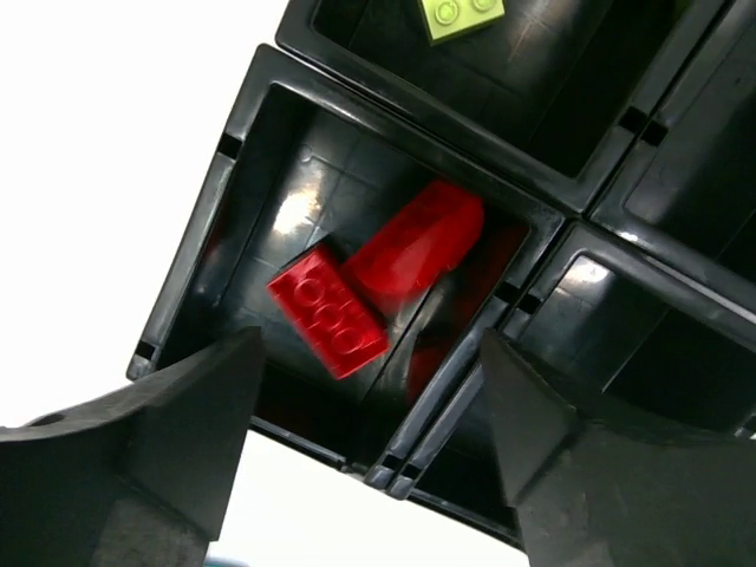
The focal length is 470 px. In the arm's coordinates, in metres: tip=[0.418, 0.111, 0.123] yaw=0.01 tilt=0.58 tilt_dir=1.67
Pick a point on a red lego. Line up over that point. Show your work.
Red lego: at (337, 325)
Where the gripper would land: (386, 278)
Offset right in the image ~ -0.024 m
Offset up in the image ~ -0.026 m
Image right, in the arm's axes = (cos(yaw), sin(yaw)) = (cos(0.01), sin(0.01)) = (1.000, 0.010)
Image up, in the arm's axes = (-sin(yaw), cos(yaw)) = (-0.010, 1.000)
Move = offset right * image right + offset up * image up = -0.024 * (1.000, 0.010) + (-0.026) * (-0.010, 1.000) = (-0.024, -0.026) m
Goal = tip + move = (0.418, 0.111) + (-0.024, -0.026) = (0.394, 0.085) m
Length of the move = sqrt((-0.024)**2 + (-0.026)**2) = 0.035 m
Lined up already (within 0.02 m)? 0.035 >= 0.02, so no
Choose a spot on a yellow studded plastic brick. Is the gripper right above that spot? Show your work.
Yellow studded plastic brick: at (447, 18)
Where the gripper would land: (386, 278)
Offset right in the image ~ 0.025 m
Offset up in the image ~ 0.111 m
Image right, in the arm's axes = (cos(yaw), sin(yaw)) = (cos(0.01), sin(0.01)) = (1.000, 0.010)
Image up, in the arm's axes = (-sin(yaw), cos(yaw)) = (-0.010, 1.000)
Move = offset right * image right + offset up * image up = 0.025 * (1.000, 0.010) + 0.111 * (-0.010, 1.000) = (0.024, 0.111) m
Goal = tip + move = (0.418, 0.111) + (0.024, 0.111) = (0.442, 0.222) m
Length of the move = sqrt(0.024**2 + 0.111**2) = 0.114 m
Lined up (within 0.02 m)? 0.114 >= 0.02, so no
